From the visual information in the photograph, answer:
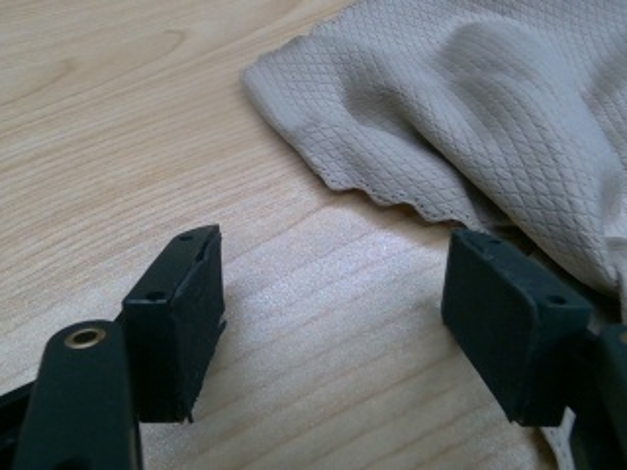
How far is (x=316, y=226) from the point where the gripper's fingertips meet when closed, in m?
0.01

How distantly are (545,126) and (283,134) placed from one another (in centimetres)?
7.3

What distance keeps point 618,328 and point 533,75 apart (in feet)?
0.25

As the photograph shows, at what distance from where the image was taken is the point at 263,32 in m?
0.16

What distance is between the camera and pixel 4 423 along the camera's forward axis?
5.9 cm

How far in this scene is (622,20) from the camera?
170 millimetres

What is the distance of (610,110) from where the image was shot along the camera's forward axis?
5.84 inches

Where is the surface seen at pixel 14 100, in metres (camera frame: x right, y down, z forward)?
(-0.103, -0.046, 0.139)

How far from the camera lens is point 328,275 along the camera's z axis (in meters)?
0.11

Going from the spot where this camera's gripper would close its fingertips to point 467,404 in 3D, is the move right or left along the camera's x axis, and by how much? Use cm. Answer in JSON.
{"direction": "right", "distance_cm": 3.0}

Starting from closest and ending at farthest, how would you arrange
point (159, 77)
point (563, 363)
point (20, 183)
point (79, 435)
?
1. point (79, 435)
2. point (563, 363)
3. point (20, 183)
4. point (159, 77)

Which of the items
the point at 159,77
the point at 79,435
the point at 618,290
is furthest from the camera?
the point at 159,77

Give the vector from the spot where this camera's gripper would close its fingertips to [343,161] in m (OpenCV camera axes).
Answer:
(0.005, -0.028, 0.015)

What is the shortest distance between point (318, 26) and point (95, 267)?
0.388 feet

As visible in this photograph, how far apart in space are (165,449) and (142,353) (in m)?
0.04

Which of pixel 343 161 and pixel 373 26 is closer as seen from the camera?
pixel 343 161

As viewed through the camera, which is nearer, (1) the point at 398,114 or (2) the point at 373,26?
(1) the point at 398,114

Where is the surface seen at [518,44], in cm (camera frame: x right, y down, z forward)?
(6.3, -5.9, 13.3)

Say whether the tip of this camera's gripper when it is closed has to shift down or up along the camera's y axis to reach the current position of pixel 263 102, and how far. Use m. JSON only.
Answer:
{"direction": "up", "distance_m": 0.050}

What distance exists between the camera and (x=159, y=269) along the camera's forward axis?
73 mm

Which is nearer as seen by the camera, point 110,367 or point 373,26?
point 110,367

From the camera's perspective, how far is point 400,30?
0.16 m

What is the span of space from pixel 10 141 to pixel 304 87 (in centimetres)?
9.7

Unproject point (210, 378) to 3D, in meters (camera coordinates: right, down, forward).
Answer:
(-0.024, 0.033, 0.097)

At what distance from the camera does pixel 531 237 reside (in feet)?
0.33

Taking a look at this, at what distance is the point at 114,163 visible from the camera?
0.418 ft

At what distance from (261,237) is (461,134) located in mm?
64
